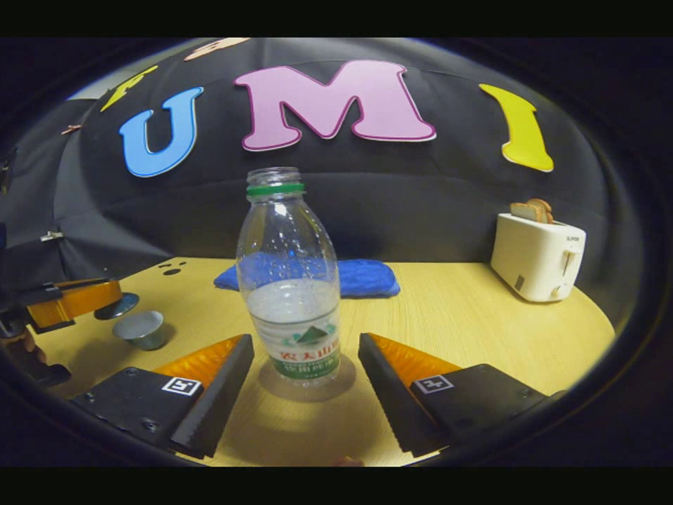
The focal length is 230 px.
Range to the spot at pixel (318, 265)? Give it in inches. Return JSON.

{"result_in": 5.7}

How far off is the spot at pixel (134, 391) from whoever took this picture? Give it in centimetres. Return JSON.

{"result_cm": 4.4}

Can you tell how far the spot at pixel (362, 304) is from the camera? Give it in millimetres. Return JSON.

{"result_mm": 360}

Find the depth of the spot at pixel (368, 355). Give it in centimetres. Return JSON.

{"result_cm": 12.8}

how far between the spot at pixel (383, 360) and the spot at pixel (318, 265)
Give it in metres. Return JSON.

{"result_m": 0.075}

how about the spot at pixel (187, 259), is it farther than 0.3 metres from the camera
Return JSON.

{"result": true}

